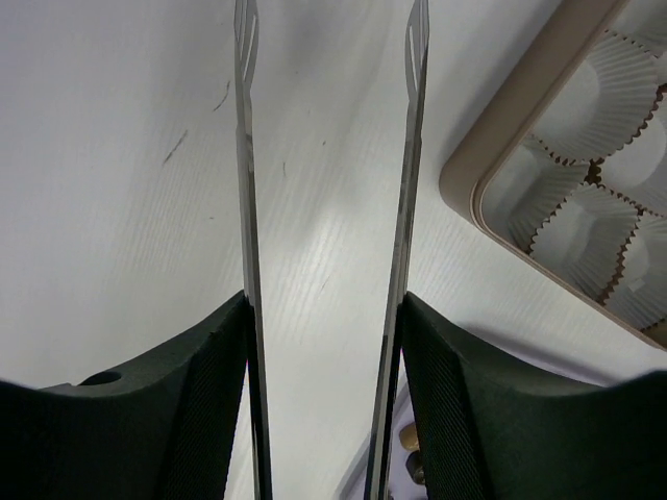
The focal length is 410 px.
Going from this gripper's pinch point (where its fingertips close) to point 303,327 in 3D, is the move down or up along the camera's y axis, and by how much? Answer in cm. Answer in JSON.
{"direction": "down", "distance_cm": 3.5}

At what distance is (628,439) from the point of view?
39mm

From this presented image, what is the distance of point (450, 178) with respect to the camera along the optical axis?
0.24 meters

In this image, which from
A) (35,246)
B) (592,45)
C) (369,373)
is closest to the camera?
(592,45)

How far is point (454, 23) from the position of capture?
229 millimetres

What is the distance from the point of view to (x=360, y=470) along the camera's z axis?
336 mm

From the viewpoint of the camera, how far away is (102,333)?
28.0cm

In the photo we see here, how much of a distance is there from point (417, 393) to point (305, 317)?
6.98 inches

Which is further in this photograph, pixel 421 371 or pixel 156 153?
pixel 156 153

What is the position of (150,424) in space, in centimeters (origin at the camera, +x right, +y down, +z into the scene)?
(-2.7, 2.6, 6.1)

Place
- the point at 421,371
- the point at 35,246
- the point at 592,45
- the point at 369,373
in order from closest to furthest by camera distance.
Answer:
the point at 421,371, the point at 592,45, the point at 35,246, the point at 369,373

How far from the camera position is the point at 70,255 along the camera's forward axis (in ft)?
0.85

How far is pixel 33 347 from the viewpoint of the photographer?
0.28 metres

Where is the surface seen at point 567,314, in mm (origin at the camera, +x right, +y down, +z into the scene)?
(174, 46, 302)

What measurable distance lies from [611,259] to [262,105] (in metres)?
0.23

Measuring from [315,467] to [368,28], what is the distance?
0.32 m

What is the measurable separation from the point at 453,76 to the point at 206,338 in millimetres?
213

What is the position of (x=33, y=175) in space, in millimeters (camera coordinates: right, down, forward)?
(-179, -46, 241)

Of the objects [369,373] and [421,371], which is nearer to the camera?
[421,371]

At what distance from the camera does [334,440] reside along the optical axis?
0.33 meters

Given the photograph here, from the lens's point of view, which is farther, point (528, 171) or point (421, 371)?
point (528, 171)

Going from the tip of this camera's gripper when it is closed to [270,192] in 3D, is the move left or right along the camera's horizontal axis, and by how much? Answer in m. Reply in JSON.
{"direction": "left", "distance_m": 0.036}

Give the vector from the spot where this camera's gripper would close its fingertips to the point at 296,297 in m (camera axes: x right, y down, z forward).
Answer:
(-0.023, 0.013, 0.132)

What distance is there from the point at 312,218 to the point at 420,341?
0.16 metres

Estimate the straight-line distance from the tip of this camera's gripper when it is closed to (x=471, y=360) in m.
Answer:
0.07

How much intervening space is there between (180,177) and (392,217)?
0.440 feet

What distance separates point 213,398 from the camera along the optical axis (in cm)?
9.2
